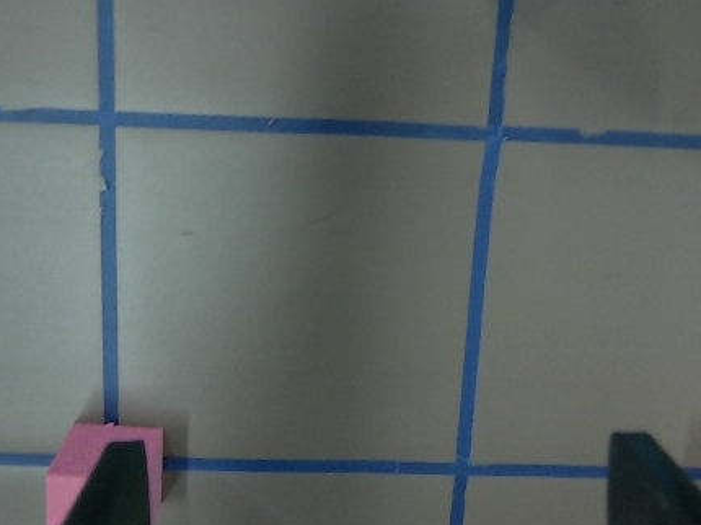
How far away along the pointing direction is the pink block at (87, 441) from the gripper fingertips? I need it in m. Leave out the unit. Answer: 0.312
The pink block at (87, 441) — left of the gripper or not? (Y/N) Answer: Y
